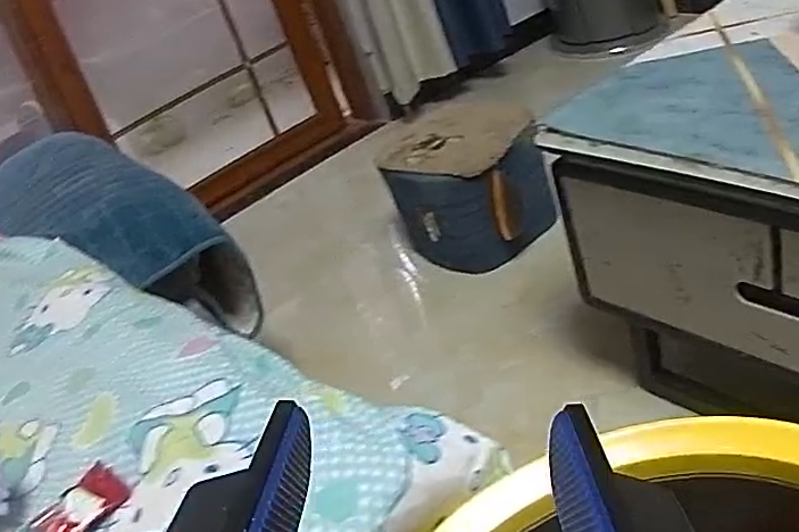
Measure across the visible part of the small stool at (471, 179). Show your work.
Actual span ≈ 34.0 cm
Edge pixels: (442, 112), (506, 261)
Apparent span = √((506 - 442)² + (261 - 112)²) = 162 px
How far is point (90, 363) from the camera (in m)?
0.412
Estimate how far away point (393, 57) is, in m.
2.094
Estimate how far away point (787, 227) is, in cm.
61.3
